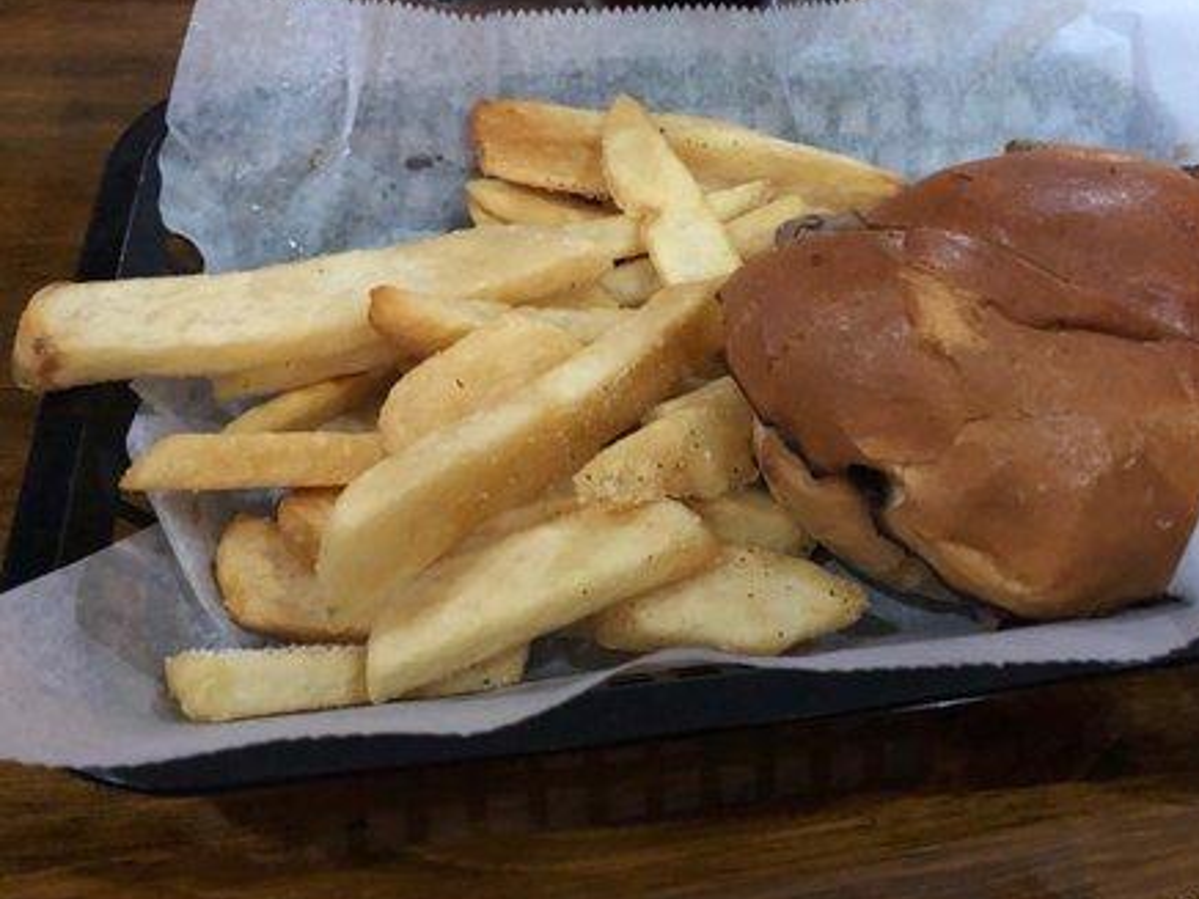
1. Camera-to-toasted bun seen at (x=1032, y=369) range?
36.9 centimetres
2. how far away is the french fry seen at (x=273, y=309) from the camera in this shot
40.8 centimetres
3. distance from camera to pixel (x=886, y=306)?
37.3 centimetres
